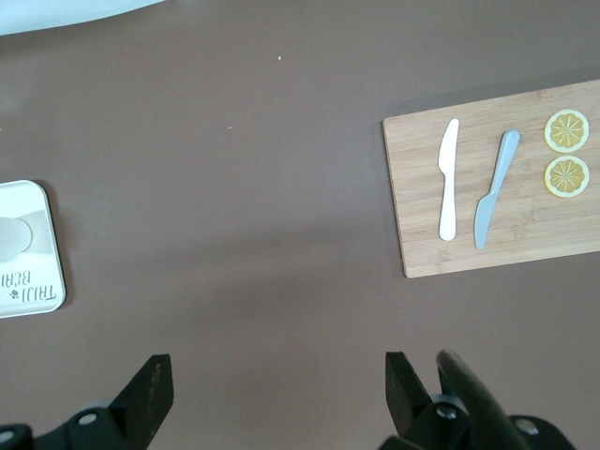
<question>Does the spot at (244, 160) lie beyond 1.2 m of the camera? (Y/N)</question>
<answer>N</answer>
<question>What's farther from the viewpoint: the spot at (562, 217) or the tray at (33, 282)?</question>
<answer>the tray at (33, 282)</answer>
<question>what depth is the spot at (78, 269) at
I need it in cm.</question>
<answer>about 59.8 cm</answer>
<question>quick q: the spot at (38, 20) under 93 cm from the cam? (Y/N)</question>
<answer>Y</answer>
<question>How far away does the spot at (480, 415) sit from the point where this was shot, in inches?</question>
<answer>about 3.8 in</answer>
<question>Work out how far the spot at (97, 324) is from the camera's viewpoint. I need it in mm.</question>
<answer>about 602 mm</answer>
